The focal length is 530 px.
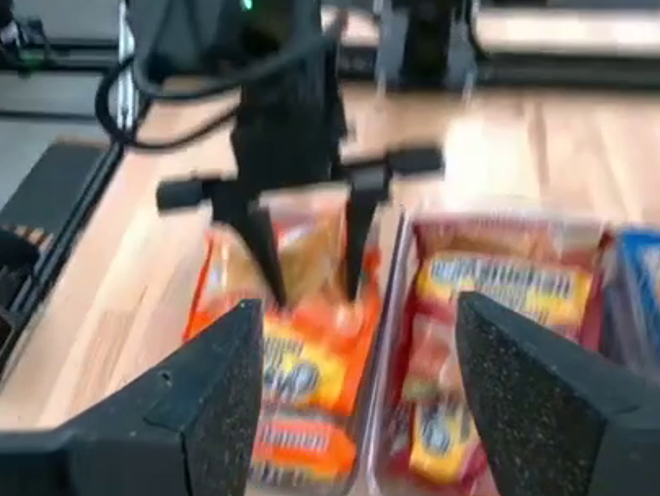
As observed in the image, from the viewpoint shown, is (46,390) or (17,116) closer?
(46,390)

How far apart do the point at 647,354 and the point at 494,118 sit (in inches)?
14.32

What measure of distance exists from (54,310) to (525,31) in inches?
27.52

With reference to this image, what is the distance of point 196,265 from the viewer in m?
0.516

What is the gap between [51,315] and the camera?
482mm

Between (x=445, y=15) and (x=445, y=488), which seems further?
(x=445, y=15)

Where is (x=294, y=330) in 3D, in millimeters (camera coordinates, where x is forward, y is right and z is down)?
(355, -24, 55)

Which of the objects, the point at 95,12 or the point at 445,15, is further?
the point at 95,12

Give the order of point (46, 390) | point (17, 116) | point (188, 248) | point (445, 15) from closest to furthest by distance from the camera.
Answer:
point (46, 390), point (188, 248), point (445, 15), point (17, 116)

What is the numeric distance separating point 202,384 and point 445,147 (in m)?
0.578

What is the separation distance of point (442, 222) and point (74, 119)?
6.607 feet

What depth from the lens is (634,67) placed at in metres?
0.683

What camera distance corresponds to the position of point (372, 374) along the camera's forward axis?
1.226 ft

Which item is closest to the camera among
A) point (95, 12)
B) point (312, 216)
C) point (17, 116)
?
point (312, 216)

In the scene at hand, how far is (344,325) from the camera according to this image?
1.164ft

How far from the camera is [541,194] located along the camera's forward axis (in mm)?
562

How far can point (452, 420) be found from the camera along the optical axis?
361 mm

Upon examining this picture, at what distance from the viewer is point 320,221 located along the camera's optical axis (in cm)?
37.7

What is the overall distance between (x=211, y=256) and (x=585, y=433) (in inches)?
14.14

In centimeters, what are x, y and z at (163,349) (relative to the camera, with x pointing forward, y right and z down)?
(45.7, -14.5, 8.8)

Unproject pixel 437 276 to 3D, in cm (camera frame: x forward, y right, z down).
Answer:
(38.2, 7.6, 2.0)

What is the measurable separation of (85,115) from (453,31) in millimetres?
1800

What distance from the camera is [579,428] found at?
67mm
